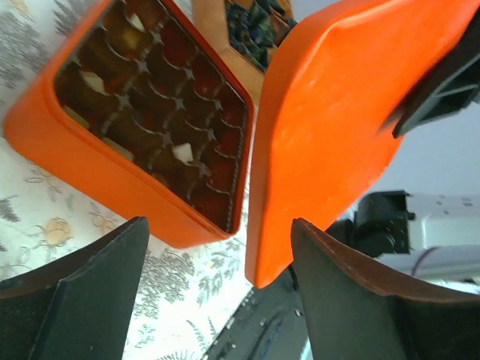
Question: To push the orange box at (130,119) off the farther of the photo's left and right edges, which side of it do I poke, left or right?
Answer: Left

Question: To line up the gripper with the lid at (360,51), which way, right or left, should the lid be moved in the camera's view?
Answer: Left

